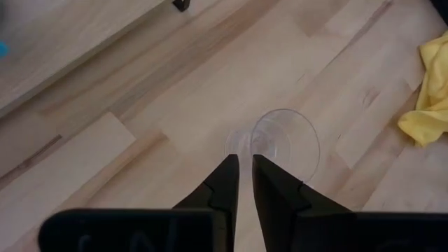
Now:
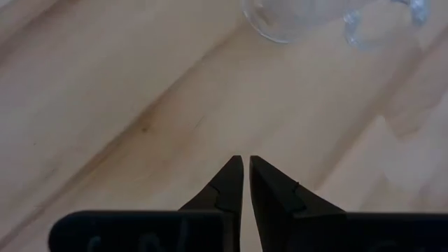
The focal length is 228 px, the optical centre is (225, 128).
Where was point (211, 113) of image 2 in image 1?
hidden
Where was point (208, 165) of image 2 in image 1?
out of view
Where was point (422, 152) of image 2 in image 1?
hidden
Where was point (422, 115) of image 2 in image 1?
hidden
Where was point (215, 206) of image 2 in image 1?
on the gripper
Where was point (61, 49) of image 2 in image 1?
[121, 197]
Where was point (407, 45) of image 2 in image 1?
[338, 167]
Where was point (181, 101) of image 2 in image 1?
hidden
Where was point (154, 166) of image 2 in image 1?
out of view
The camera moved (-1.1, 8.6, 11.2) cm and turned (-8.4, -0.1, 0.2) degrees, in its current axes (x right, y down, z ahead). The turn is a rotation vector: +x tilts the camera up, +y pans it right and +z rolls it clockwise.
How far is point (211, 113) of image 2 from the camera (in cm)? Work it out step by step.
In image 1: hidden, so can't triangulate
Estimated depth ≈ 16.3 cm
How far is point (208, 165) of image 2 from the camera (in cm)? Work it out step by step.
In image 1: out of view, so can't triangulate
Estimated depth ≈ 16.4 cm
